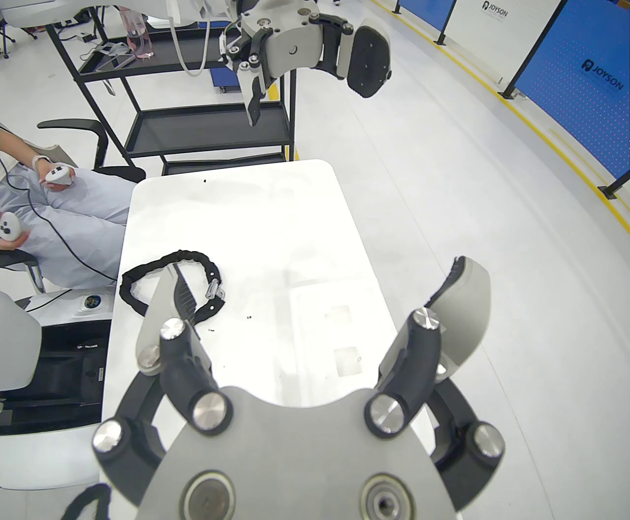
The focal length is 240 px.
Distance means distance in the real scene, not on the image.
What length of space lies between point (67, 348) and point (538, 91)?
3.84m

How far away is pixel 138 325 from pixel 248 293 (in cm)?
23.6

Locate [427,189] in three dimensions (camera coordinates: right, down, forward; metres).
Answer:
(0.821, -0.416, 1.560)

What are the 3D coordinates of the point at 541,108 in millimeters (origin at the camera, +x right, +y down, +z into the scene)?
(2375, -1440, 2116)

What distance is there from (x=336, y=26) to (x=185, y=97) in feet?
7.69

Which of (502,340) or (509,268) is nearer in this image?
(502,340)

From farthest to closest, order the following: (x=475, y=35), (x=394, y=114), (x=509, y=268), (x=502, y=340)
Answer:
(x=475, y=35) > (x=394, y=114) > (x=509, y=268) > (x=502, y=340)

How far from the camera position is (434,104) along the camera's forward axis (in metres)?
2.12

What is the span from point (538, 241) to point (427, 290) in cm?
92.3

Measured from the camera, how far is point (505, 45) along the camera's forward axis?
7.039ft

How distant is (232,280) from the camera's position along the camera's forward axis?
54.7 centimetres

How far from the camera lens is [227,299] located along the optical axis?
52.4 centimetres

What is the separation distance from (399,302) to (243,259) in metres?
0.88

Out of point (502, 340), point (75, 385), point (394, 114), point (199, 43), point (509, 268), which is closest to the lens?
point (75, 385)

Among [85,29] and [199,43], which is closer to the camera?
[199,43]

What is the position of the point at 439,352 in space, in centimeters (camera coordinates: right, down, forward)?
(4.2, 3.3, 7.3)

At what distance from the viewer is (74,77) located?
29.04 inches

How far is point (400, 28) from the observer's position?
3.13 metres

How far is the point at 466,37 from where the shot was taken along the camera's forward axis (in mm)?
2492

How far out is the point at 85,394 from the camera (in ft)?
2.24

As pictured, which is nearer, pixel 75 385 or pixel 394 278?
pixel 75 385

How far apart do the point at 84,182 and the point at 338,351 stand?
911mm

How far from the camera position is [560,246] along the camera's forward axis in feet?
4.53
